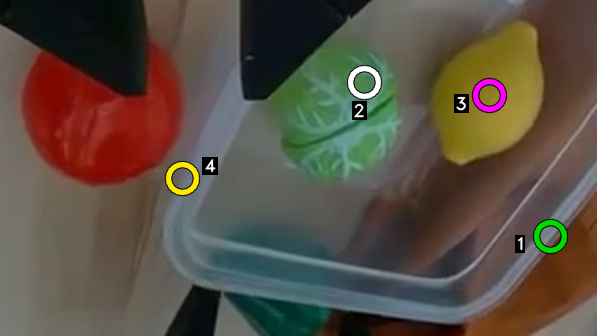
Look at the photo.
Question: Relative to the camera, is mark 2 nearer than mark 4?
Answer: nope

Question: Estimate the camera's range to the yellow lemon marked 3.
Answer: The depth is 264 mm.

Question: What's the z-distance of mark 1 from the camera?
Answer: Depth: 279 mm.

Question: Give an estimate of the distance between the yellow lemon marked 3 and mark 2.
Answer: About 61 mm apart.

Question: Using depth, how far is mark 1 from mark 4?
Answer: It's about 167 mm.

